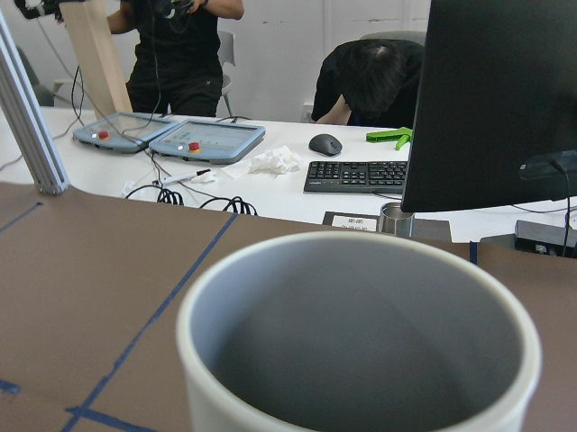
What's the camera depth reading for the surface at (443, 28) (mm)? Just the number.

503

Depth estimate for the surface at (337, 292), please. [mm] Just the number.

143

Farther one, the surface at (280, 23) or the surface at (318, 137)?

surface at (280, 23)

Estimate the camera's range to the surface at (109, 299). [mm] Just the number.

589

quick check: the surface at (199, 183) or the surface at (536, 404) closer to cam?

surface at (536, 404)

I'm wondering how far the surface at (109, 299) is from the surface at (337, 292). [mm] Just the number.

529

